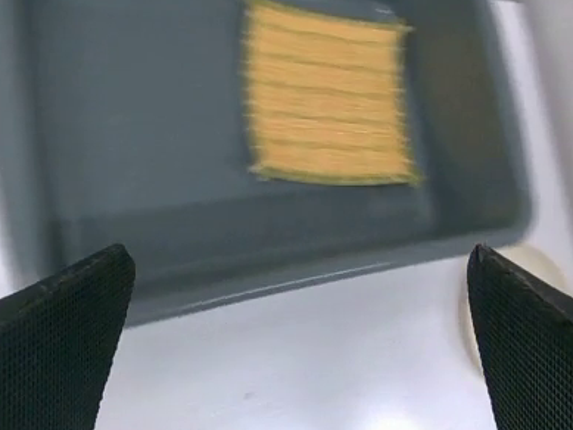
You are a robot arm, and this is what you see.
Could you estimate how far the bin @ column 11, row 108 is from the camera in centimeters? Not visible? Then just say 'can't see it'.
Somewhere near 39.6 centimeters.
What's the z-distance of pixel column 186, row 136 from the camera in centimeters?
Maybe 60.1 centimeters.
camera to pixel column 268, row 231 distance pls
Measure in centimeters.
Roughly 62.7 centimeters from the viewpoint.
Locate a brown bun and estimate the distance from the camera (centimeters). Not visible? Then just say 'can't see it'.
can't see it
